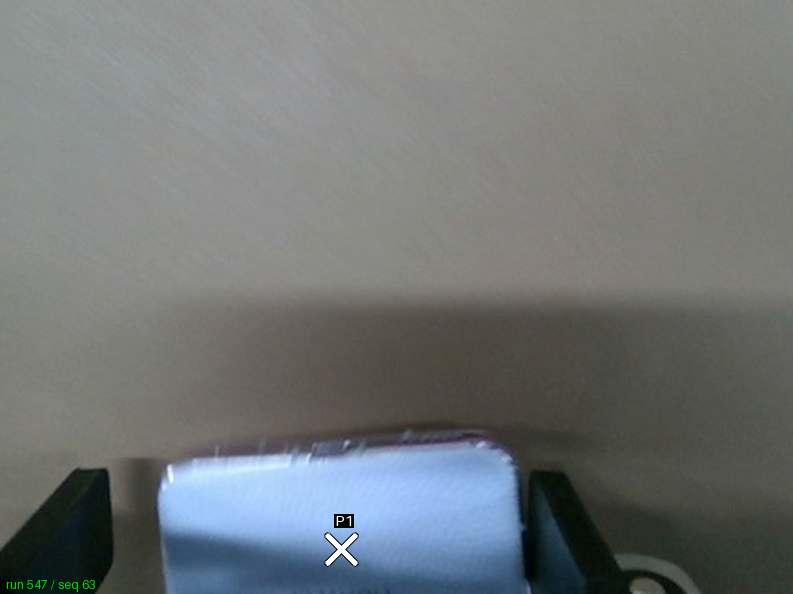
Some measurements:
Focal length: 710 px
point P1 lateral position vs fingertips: 6 millimeters right
